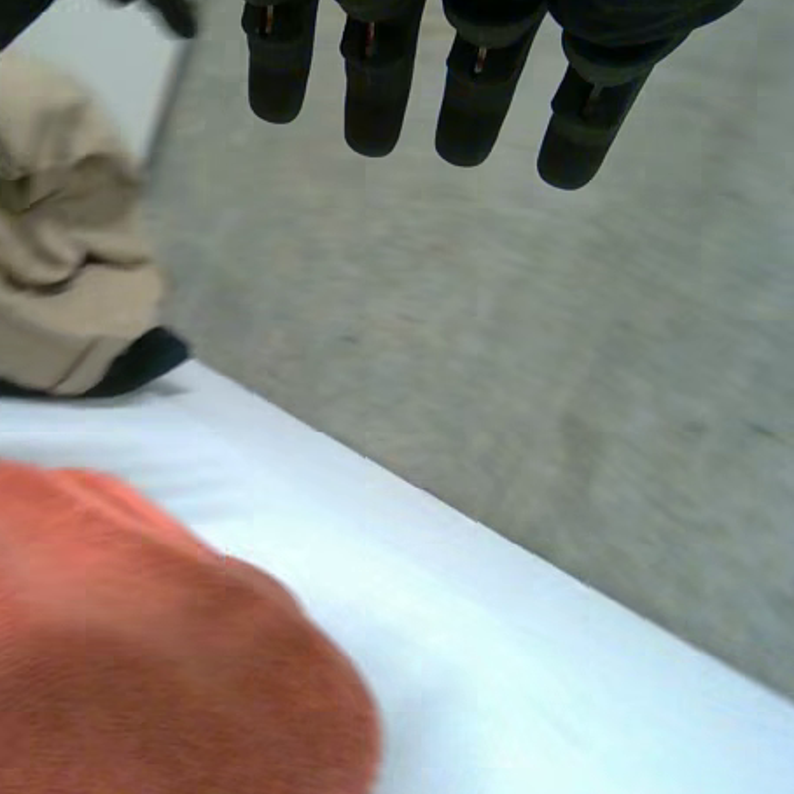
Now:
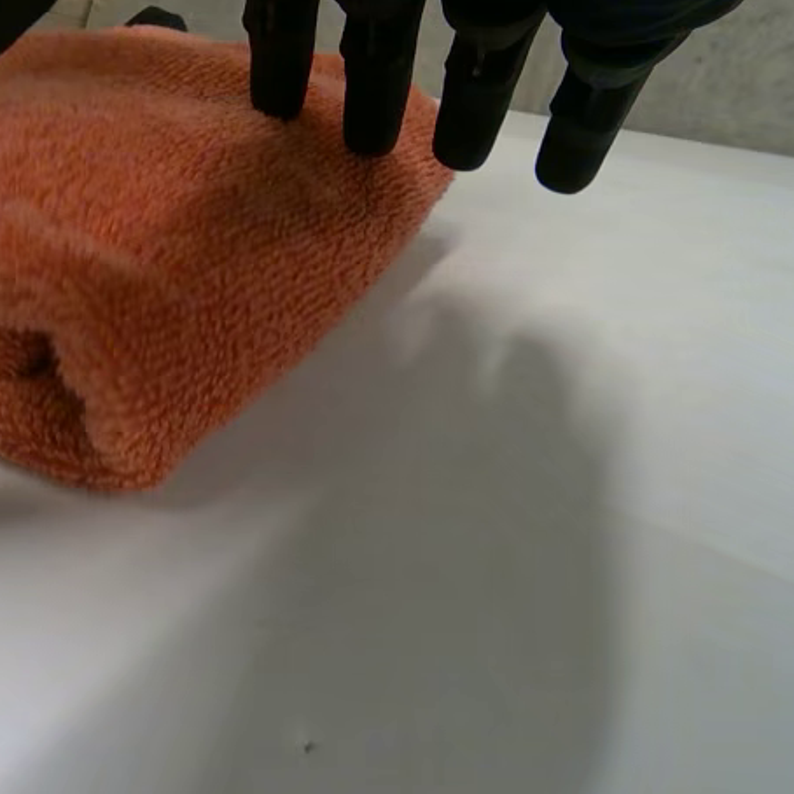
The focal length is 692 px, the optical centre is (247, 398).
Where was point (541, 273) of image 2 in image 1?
out of view
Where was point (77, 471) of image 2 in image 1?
out of view
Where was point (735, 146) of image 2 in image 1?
[676, 633]
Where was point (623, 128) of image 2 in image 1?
[573, 576]
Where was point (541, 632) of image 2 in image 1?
out of view
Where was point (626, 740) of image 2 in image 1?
out of view
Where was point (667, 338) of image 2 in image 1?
out of view
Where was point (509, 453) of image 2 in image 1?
out of view
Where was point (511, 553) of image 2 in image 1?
out of view
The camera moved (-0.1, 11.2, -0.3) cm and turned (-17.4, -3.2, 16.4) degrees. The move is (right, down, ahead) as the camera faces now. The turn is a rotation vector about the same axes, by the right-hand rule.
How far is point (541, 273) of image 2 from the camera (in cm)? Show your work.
Same point in image 1: out of view, so can't triangulate
Estimated depth ≈ 23.4 cm
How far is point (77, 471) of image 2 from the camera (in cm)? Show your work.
Same point in image 1: out of view, so can't triangulate
Estimated depth ≈ 12.7 cm
